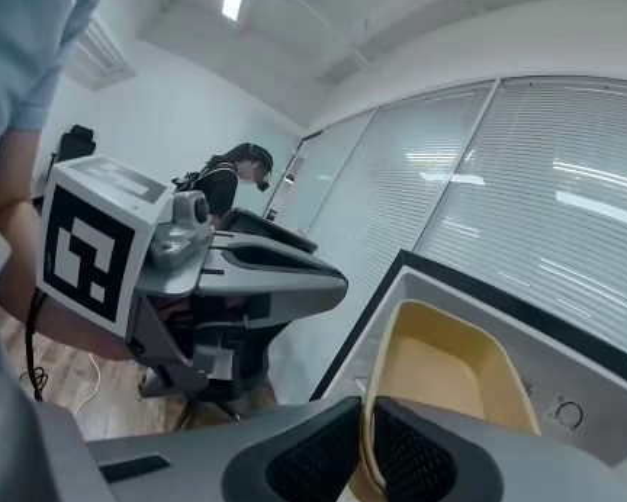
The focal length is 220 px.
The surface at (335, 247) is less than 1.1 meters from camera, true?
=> No
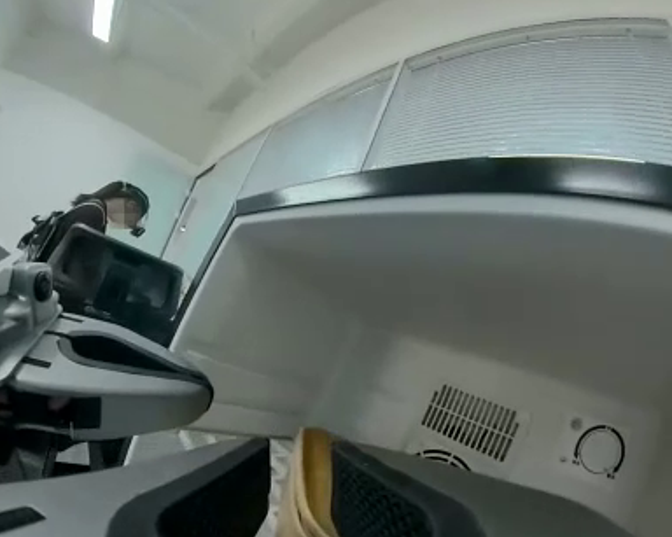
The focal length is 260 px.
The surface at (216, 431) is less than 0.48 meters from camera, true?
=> Yes
